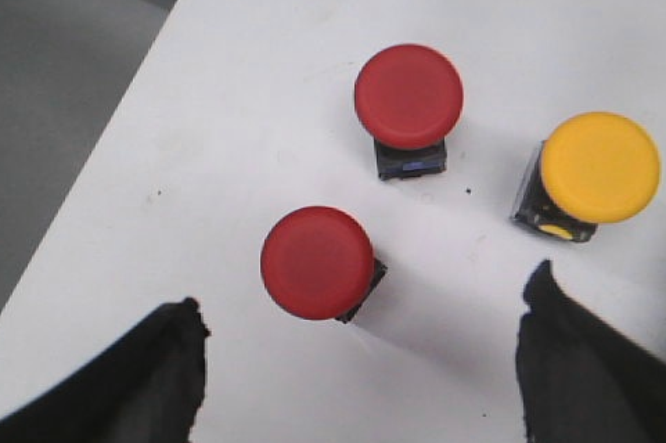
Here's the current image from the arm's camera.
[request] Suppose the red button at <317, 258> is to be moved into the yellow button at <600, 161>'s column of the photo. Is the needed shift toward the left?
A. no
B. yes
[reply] A
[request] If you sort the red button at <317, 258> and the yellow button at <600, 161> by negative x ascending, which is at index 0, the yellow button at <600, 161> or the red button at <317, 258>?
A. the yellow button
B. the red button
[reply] A
